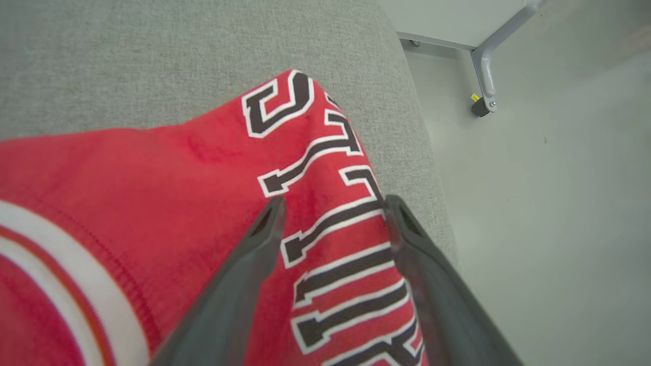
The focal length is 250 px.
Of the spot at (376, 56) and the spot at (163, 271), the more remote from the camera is the spot at (376, 56).
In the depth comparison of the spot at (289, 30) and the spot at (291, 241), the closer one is the spot at (291, 241).
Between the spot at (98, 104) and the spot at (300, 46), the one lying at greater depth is the spot at (300, 46).
